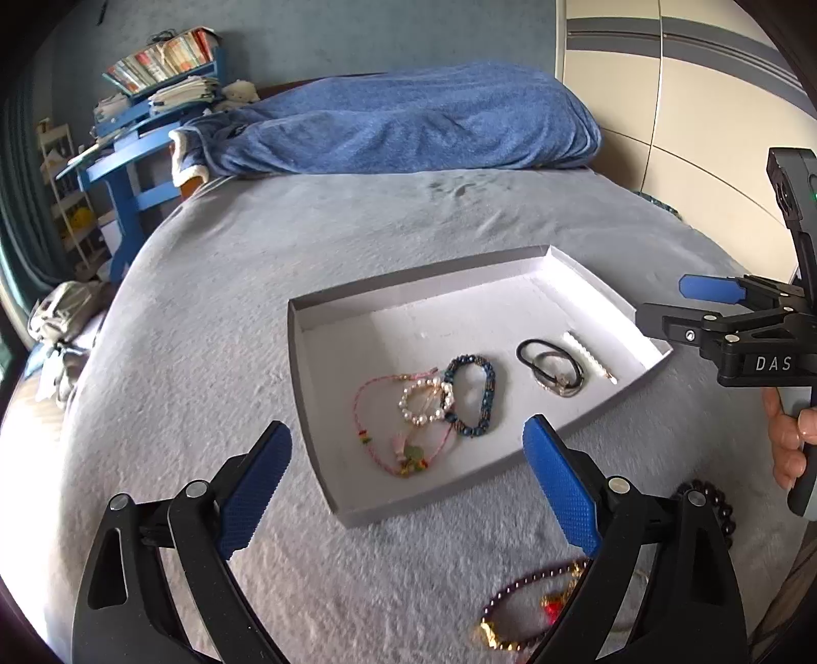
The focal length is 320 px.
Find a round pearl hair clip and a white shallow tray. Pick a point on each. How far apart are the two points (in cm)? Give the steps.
Round pearl hair clip: at (435, 383), depth ≈ 22.3 cm
White shallow tray: at (407, 321), depth ≈ 28.5 cm
Gap in the image plane ≈ 5.2 cm
Depth gap = 28.5 - 22.3 = 6.2 cm
Straight-line distance = sqrt(gap in the image plane^2 + depth gap^2) = sqrt(5.2^2 + 6.2^2) = 8.1 cm
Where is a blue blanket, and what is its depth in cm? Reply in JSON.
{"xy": [480, 114], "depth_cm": 79.4}
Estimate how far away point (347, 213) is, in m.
0.49
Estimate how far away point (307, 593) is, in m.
0.12
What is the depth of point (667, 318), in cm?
11.8
